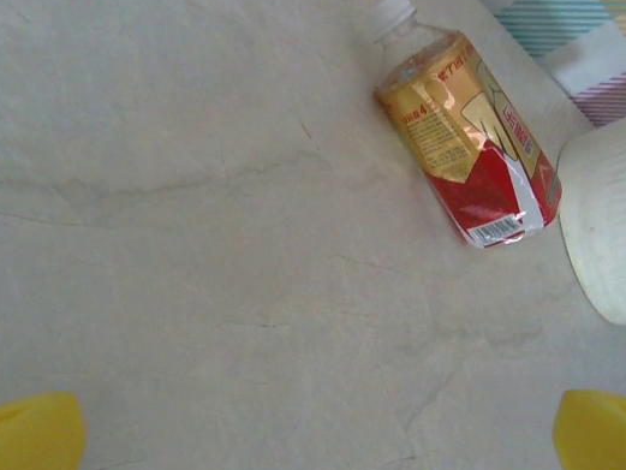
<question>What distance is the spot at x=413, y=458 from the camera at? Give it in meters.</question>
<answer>0.274 m</answer>
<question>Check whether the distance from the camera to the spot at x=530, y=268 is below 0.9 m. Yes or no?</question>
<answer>Yes</answer>
